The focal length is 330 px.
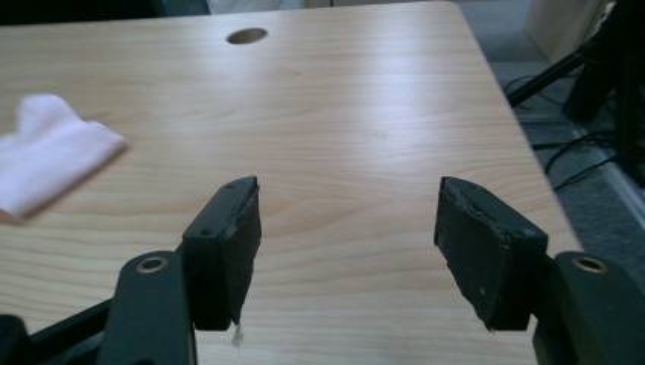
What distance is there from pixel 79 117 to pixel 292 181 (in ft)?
0.765

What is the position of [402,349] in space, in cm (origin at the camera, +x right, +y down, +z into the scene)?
(3.4, 6.8, 13.6)

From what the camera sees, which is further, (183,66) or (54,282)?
(183,66)

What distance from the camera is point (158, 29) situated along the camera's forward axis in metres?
0.461

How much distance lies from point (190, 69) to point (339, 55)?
0.525ft

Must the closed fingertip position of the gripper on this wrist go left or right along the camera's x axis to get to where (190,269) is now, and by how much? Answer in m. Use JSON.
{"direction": "left", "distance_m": 0.036}

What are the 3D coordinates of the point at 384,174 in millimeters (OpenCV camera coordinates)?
(40, -6, 207)

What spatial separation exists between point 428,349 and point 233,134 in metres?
0.198

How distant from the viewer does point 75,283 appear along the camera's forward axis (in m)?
0.176

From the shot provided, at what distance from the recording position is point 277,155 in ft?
0.763

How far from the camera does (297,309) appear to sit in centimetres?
15.3

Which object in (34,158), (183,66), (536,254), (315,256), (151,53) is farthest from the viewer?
(151,53)

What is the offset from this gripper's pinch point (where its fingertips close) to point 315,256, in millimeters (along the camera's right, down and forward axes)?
(-12, 30, 59)

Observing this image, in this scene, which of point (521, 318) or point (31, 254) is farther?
point (31, 254)

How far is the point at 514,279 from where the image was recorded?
6.6 centimetres

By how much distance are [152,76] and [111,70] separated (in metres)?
0.065

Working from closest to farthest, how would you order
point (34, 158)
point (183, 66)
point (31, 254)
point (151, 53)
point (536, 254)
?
point (536, 254), point (31, 254), point (34, 158), point (183, 66), point (151, 53)

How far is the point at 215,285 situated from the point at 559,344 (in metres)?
0.067

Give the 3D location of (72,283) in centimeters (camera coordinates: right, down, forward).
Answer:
(-13.4, 5.4, 17.6)

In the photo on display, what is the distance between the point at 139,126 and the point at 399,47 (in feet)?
0.839

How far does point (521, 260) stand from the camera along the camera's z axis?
6.5 cm

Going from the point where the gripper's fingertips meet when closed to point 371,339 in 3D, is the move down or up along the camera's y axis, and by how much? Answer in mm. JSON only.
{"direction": "down", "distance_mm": 58}

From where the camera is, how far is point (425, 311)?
145 mm

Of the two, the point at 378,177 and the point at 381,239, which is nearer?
the point at 381,239

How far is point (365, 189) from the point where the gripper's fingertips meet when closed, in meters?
0.090

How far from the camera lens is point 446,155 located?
212mm

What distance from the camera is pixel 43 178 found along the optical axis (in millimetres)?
245
